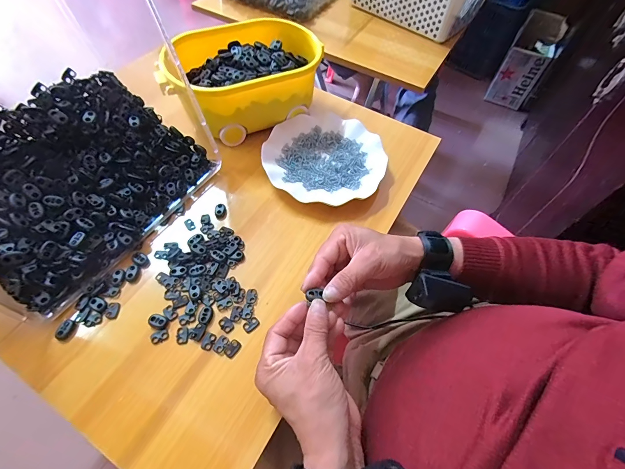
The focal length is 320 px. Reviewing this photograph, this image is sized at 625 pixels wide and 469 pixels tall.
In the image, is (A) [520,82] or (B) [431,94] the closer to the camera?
(B) [431,94]

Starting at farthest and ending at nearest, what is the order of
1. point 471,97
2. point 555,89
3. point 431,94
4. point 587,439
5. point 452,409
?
point 471,97, point 555,89, point 431,94, point 452,409, point 587,439

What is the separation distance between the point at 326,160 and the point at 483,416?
37.9cm

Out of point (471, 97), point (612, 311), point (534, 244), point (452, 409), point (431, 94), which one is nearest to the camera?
point (452, 409)

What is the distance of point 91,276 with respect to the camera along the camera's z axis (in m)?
0.37

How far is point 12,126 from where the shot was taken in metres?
0.37

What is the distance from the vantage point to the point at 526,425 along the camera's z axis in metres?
0.21

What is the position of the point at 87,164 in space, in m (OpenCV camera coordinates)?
(-0.282, -0.088, 0.398)

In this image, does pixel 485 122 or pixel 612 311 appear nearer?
pixel 612 311

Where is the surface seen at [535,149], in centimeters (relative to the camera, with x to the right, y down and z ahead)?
(81.9, -31.3, 116.1)

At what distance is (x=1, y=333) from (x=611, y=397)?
546 millimetres

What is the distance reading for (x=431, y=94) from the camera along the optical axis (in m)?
1.01

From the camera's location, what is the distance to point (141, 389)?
1.060 feet

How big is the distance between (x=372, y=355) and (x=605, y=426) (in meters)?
0.23

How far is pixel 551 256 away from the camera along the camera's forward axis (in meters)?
0.35

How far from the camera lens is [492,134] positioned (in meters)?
1.42

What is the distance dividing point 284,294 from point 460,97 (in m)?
1.49

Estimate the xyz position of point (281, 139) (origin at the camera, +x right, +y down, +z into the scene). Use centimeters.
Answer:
(-4.8, -14.9, 49.9)

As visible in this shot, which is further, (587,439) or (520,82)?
(520,82)

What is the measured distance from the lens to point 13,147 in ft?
1.20

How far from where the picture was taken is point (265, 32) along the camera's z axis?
1.727 feet

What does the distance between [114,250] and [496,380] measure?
41.7 cm

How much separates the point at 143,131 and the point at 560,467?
0.53 meters
